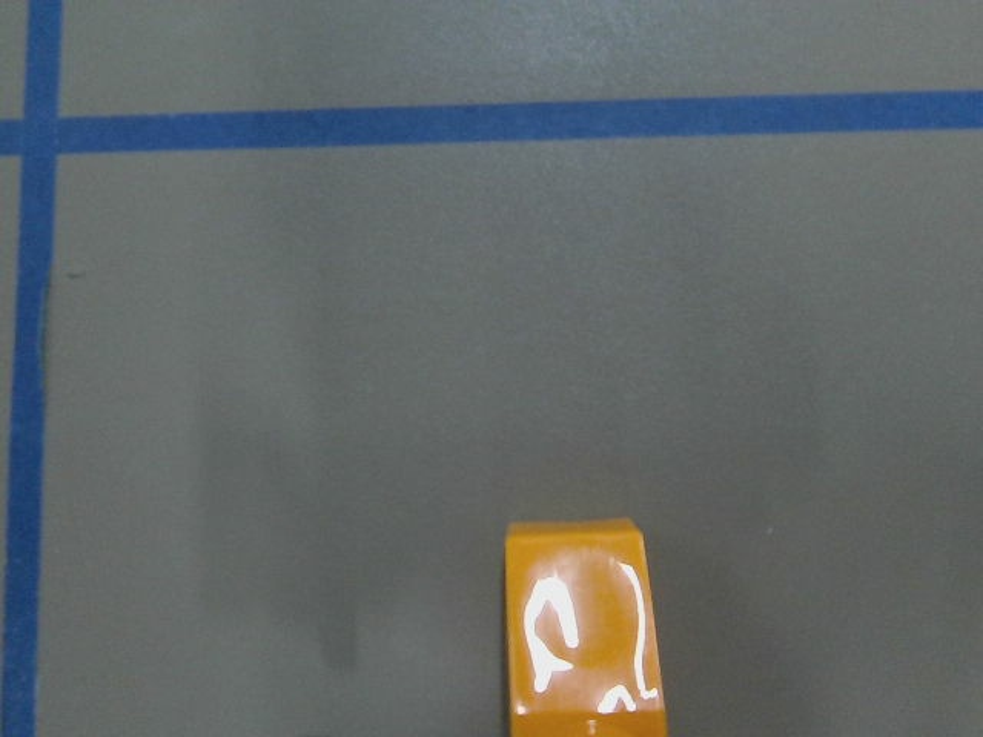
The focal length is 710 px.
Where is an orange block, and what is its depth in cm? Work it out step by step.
Location: (585, 676)
Endpoints: (507, 632), (653, 627)
Size in pixels = √((653 - 507)² + (632 - 627)²) = 146 px
Real size ≈ 3.1 cm
Distance = focal length · real size / size in pixels = 710 · 3.1 / 146 = 15.1 cm
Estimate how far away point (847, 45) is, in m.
0.182
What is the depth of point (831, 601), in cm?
17.7
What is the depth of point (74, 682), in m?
0.185
